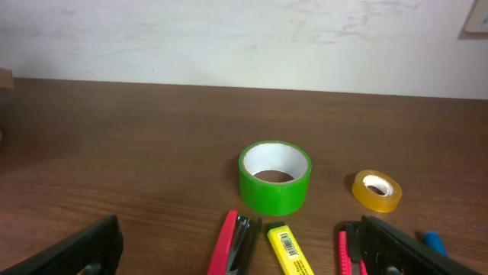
Q: Could you tell me the width of the green-edged tape roll at (x=275, y=198)? Reply in plain English.
A: Somewhere near 8.0 cm.
Q: Could you estimate how far the yellow tape roll at (x=371, y=180) is from the camera? Reply in plain English.
A: Roughly 32.4 cm.
